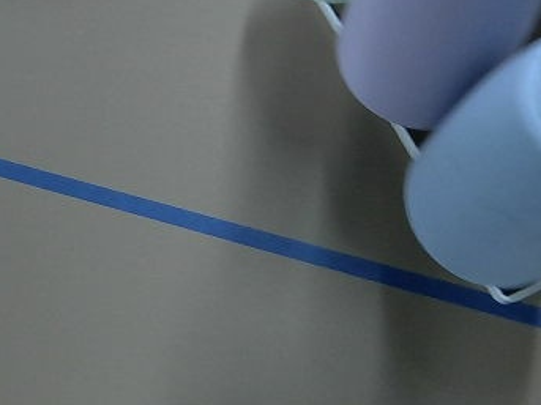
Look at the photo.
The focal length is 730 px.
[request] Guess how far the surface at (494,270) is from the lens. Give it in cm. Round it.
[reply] 30
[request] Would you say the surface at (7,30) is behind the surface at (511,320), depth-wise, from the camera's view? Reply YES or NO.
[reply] YES
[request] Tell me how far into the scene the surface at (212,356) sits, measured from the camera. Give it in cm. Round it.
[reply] 38
